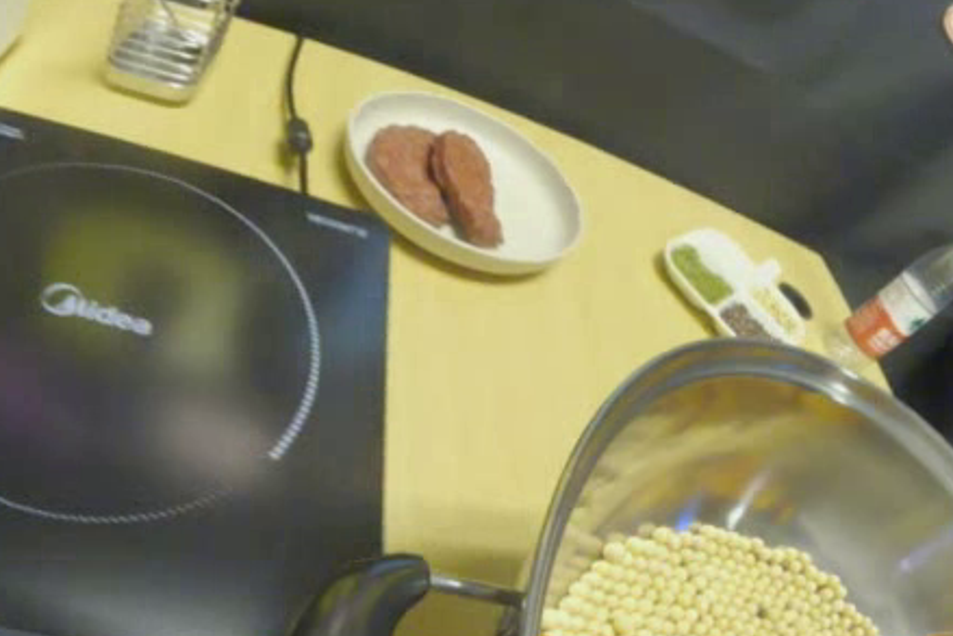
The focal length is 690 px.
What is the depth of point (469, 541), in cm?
34.6
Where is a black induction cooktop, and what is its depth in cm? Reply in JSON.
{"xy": [33, 498], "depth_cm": 21.4}
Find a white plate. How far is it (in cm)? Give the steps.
Pixel: (535, 198)
Edge pixels: (348, 128), (577, 243)
Apparent size = sqrt((577 - 348)^2 + (243 - 128)^2) = 256 px
Real size ≈ 21.5 cm
Depth = focal length * real size / apparent size = 690 * 21.5 / 256 = 57.9 cm
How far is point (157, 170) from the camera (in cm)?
35.8
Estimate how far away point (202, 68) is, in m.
0.484
